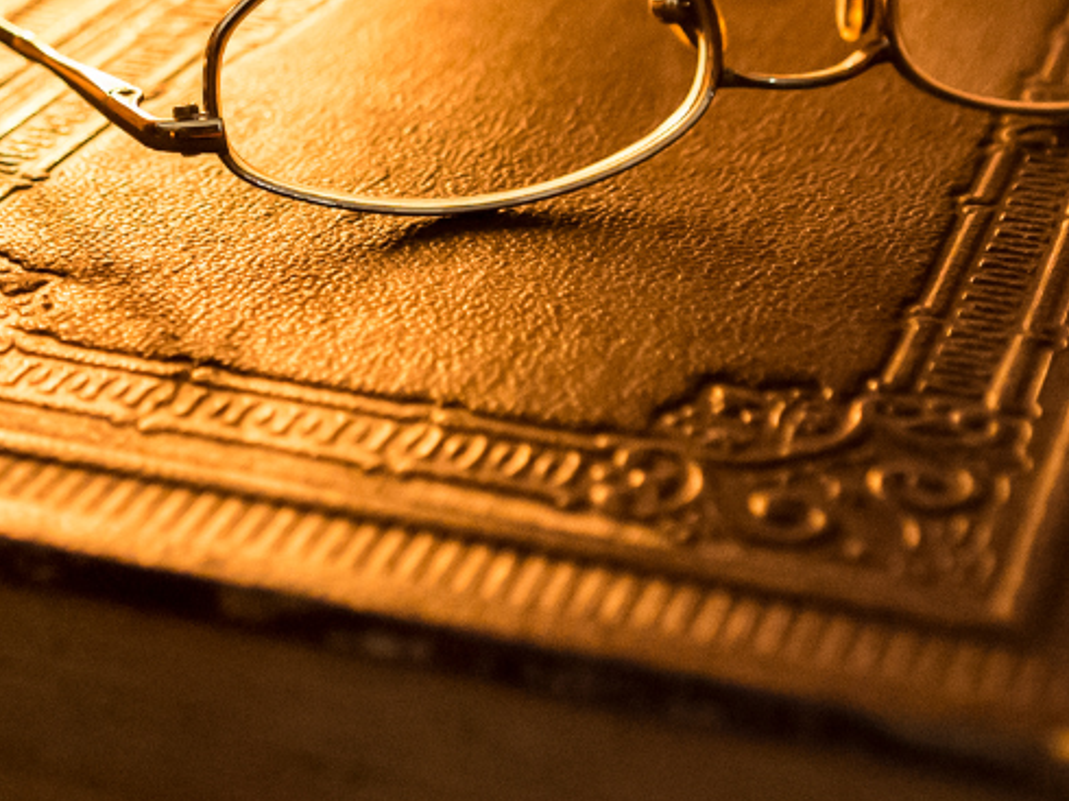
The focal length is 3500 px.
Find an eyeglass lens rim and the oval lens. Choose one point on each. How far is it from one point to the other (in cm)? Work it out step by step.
Eyeglass lens rim: pixel (507, 197), depth ≈ 33.0 cm
Oval lens: pixel (454, 64), depth ≈ 37.0 cm
Offset across the image ≈ 1.1 cm
Depth offset = 37.0 − 33.0 = 4.0 cm
Distance = √(offset across the image² + depth offset²) = √(1.1² + 4.0²) = 4.1 cm
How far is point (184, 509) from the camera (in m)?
0.29
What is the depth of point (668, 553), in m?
0.28
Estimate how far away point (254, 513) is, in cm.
28.6
